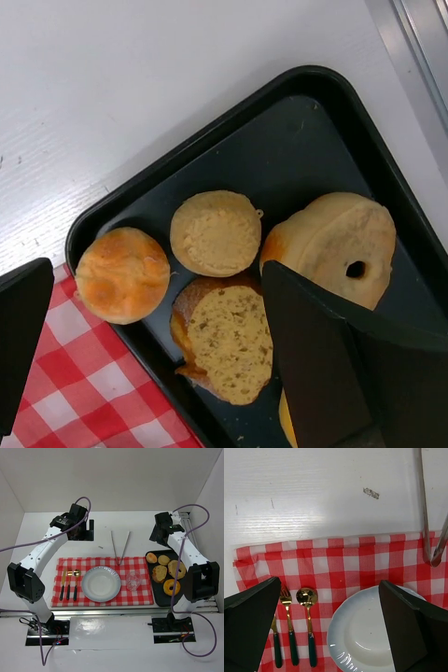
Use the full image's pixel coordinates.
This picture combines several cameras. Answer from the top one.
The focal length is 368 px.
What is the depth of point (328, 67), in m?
0.25
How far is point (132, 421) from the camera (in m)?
0.31
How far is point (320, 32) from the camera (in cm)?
26.6
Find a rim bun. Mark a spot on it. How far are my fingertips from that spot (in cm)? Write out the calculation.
Where the fingertips would meet: pixel (155, 268), depth ≈ 14.9 cm
Rim bun: pixel (121, 275), depth ≈ 24.5 cm
Forward = object depth - fingertip depth = 24.5 - 14.9 = 9.6 cm
Right of the fingertips ≈ -2.6 cm
Down from the fingertips ≈ 1.7 cm
Distance = √(forward² + right² + down²) = √(9.6² + (-2.6)² + 1.7²) = 10.1 cm
